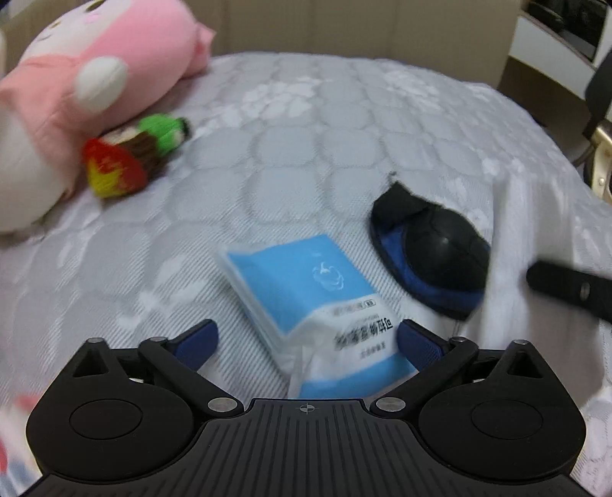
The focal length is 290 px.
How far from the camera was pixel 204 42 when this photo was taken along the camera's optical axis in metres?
0.326

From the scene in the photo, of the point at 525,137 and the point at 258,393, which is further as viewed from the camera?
the point at 525,137

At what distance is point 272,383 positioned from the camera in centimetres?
15.6

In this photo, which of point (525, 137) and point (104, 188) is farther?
point (525, 137)

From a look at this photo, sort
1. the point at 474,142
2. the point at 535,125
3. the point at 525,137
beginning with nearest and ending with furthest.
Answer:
the point at 474,142, the point at 525,137, the point at 535,125

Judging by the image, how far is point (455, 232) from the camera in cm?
19.3

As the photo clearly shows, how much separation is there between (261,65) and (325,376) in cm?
50.3

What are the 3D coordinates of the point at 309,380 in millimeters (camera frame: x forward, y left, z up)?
(123, -1, -58)

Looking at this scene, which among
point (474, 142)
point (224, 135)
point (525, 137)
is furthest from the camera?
point (525, 137)

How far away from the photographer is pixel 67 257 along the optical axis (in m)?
0.187

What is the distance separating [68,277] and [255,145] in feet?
0.733

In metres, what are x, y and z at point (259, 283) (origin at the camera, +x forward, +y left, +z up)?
(0.155, 0.026, -0.016)

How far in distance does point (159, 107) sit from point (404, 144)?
0.331 metres

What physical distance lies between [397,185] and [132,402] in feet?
0.756

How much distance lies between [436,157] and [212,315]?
0.287 m

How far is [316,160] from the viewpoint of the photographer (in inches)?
10.77

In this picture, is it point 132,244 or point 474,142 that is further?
point 474,142

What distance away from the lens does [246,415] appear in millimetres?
58

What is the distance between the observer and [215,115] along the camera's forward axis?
1.032 ft

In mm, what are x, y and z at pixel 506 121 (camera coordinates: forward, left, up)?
(407, -382, 253)

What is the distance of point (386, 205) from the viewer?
0.674ft

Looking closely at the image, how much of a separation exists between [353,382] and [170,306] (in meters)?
0.127

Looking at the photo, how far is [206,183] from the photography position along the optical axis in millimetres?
247
